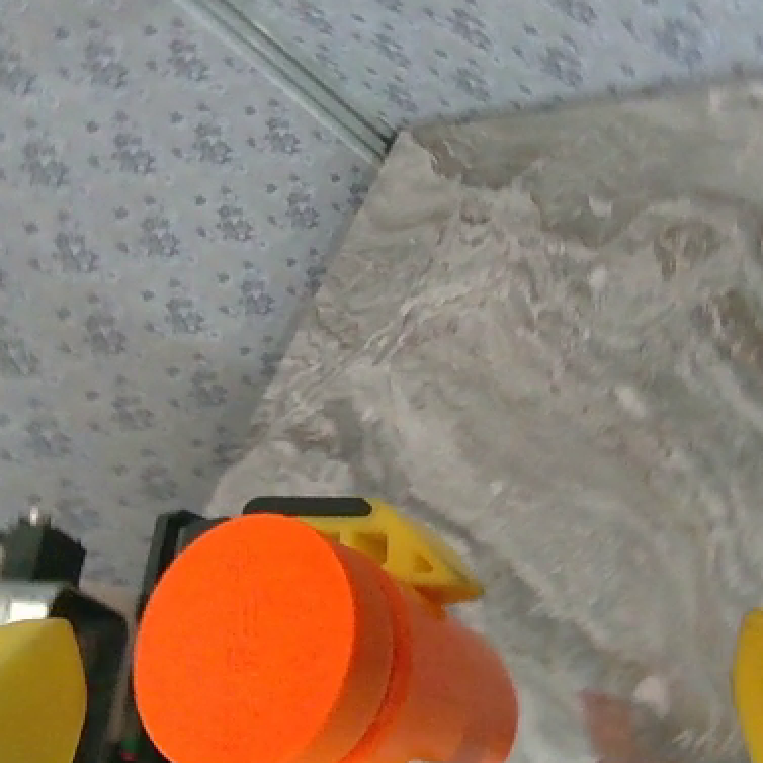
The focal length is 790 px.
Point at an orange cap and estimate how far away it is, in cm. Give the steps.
Pixel: (264, 644)
Opposite edges: (149, 600), (376, 713)
Span in the image = √((376 − 149)² + (713 − 600)²) = 254 px
Real span ≈ 5.2 cm
Depth = focal length × real span ÷ span in the image = 790 × 5.2 ÷ 254 = 16.2 cm
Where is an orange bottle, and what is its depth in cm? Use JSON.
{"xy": [296, 670], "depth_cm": 14.5}
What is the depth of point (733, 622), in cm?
41.0
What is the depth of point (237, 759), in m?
0.141
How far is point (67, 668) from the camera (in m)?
0.091
